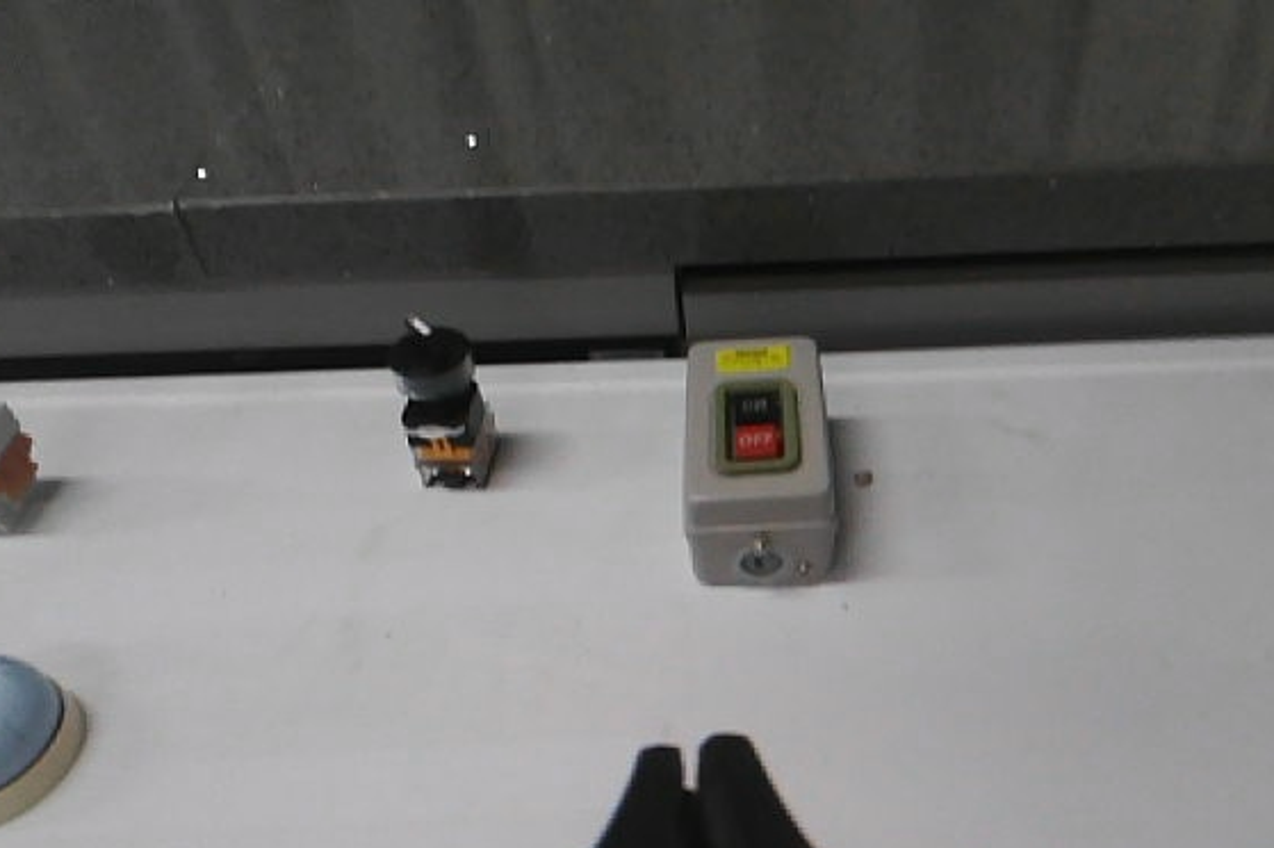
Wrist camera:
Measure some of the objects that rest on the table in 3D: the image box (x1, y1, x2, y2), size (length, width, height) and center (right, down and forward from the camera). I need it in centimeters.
gray switch box: [684, 337, 836, 586], [9.5, 5.6, 5.2], [4.9, 1.7, 46.0] cm

